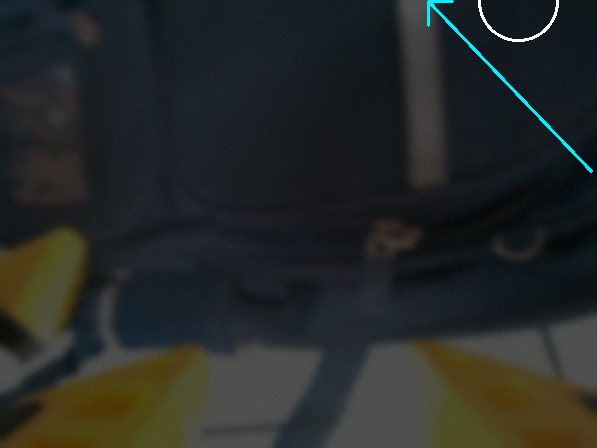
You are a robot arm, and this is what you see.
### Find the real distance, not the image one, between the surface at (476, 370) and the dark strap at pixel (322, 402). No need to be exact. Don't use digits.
One hundred forty-four millimetres

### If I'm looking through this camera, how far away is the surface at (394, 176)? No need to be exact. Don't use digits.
One hundred nineteen millimetres

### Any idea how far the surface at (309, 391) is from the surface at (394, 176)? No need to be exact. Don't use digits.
One hundred thirty-eight millimetres

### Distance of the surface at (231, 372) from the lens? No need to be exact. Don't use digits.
Two hundred twenty-seven millimetres

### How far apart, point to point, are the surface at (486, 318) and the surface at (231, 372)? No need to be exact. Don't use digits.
One hundred fifty-five millimetres

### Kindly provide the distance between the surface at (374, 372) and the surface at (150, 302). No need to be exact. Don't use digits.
One hundred twenty-three millimetres

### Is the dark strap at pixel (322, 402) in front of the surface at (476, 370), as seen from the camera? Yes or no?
No

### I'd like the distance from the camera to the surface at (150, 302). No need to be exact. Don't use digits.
One hundred ninety-seven millimetres

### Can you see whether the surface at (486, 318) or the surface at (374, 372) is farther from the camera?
The surface at (374, 372)

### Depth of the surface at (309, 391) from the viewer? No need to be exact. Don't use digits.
Two hundred three millimetres

